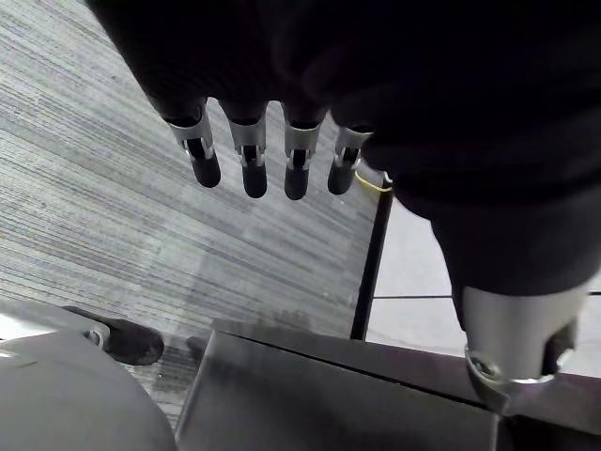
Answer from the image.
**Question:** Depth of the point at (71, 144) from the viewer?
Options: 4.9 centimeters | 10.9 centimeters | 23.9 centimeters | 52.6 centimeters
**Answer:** 52.6 centimeters

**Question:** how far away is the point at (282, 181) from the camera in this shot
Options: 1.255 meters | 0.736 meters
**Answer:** 0.736 meters

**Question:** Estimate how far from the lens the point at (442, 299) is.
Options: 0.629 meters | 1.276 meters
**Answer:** 0.629 meters

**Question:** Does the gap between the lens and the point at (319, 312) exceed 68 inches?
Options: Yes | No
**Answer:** No

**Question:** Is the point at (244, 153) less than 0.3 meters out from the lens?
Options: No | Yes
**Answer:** Yes

